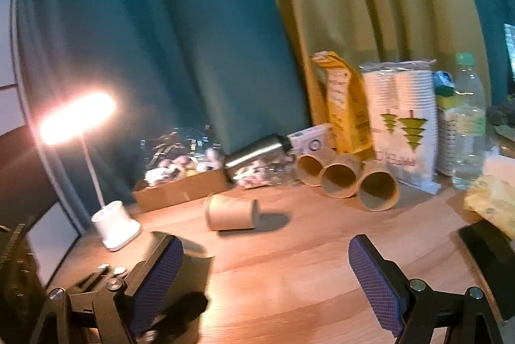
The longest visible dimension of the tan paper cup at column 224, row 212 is 0.098 metres.
